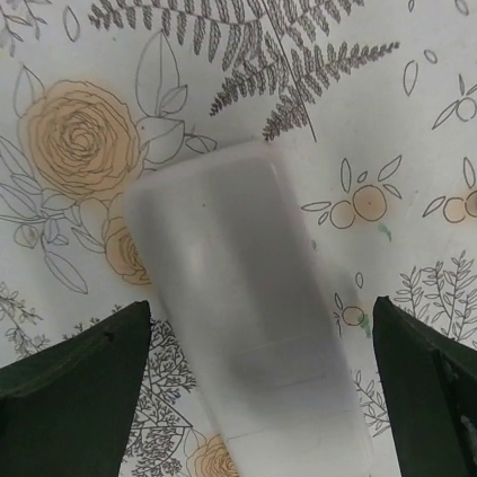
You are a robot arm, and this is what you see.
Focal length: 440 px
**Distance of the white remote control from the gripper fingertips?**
Something like 0.010 m.

